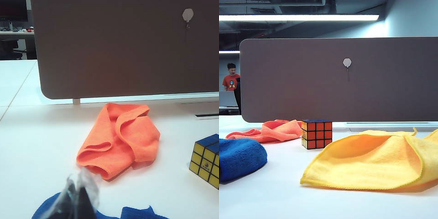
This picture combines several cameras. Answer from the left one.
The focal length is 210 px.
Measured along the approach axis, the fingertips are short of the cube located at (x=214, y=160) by 18.3 centimetres.
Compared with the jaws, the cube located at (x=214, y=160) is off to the right.
